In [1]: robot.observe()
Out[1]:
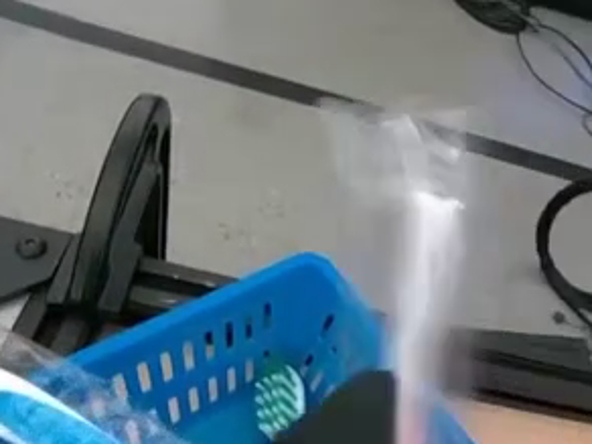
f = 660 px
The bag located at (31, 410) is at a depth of 0.181 m.
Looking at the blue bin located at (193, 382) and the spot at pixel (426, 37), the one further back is the spot at pixel (426, 37).
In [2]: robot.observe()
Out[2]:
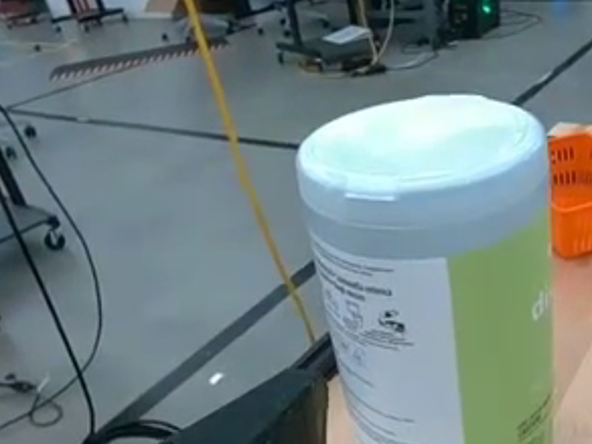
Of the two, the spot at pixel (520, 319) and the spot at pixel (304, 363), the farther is the spot at pixel (304, 363).
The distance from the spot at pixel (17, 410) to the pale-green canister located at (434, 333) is 1.944 m.
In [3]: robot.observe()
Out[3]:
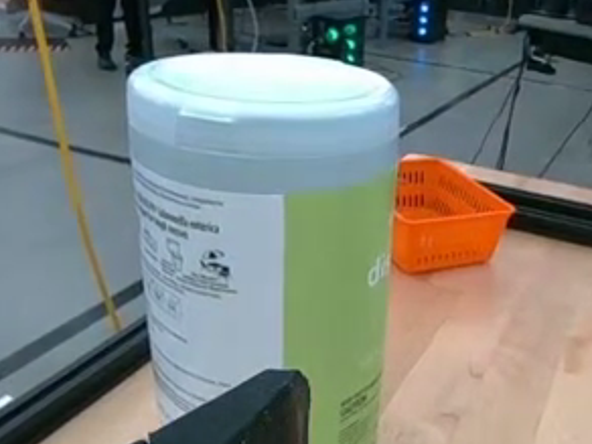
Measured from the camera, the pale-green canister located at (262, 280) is 0.254 m away.
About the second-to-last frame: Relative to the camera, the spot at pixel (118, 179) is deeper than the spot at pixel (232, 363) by 1.529 m.
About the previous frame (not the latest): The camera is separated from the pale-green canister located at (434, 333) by 0.258 m.
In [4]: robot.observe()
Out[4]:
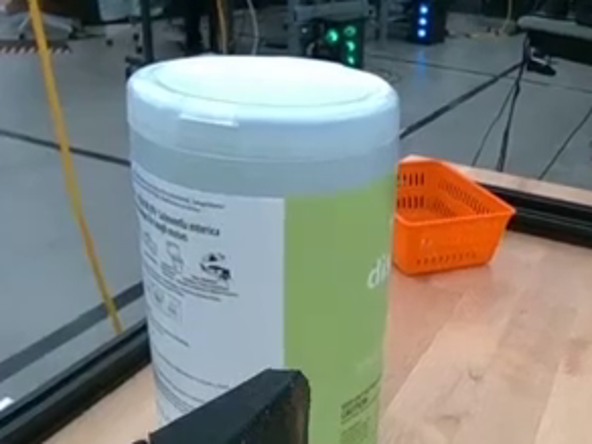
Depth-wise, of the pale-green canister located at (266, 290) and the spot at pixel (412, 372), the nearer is the pale-green canister located at (266, 290).
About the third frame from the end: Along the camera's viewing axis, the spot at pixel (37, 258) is 2.808 m out.
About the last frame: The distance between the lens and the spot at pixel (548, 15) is 1.224 m.
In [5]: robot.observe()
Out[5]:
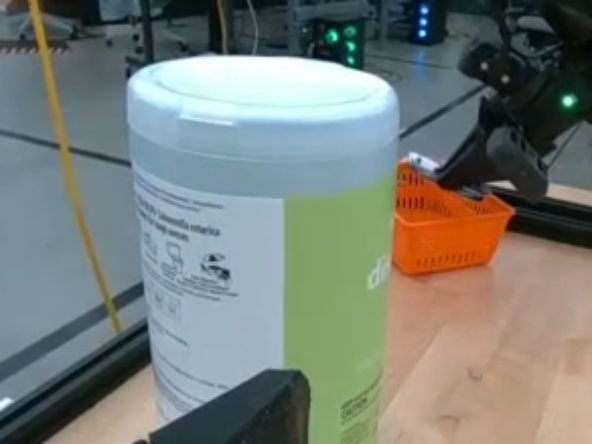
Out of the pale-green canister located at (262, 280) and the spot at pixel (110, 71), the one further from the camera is the spot at pixel (110, 71).
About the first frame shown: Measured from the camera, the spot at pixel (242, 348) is 0.229 m away.
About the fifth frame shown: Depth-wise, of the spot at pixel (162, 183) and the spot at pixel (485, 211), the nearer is the spot at pixel (162, 183).
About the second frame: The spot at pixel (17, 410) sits 1.963 m from the camera.
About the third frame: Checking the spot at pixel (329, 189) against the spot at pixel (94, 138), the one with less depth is the spot at pixel (329, 189).
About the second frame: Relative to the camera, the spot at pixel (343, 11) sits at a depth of 5.112 m.
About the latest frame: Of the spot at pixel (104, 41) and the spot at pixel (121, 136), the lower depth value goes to the spot at pixel (121, 136).
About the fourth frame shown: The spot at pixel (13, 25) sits 5.977 m from the camera.
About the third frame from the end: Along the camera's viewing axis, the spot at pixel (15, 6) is 6.177 m out.
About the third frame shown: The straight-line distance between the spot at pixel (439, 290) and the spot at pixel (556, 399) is 0.158 m.
